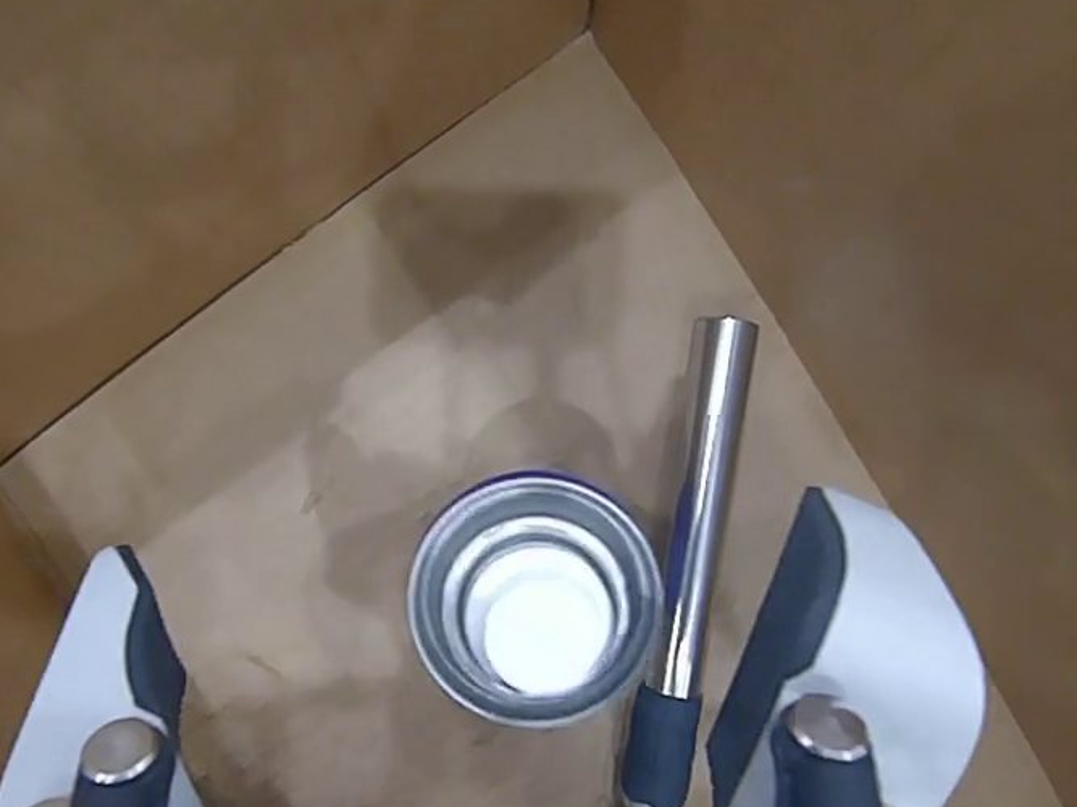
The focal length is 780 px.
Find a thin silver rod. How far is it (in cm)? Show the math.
Location: (720, 359)
Edges: (670, 697), (728, 317)
Span in the image = √((728 − 670)² + (697 − 317)²) = 384 px
True span ≈ 10.3 cm
Distance = focal length × true span ÷ span in the image = 780 × 10.3 ÷ 384 = 20.9 cm
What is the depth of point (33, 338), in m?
0.179
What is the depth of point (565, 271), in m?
0.221
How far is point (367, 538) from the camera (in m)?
0.232
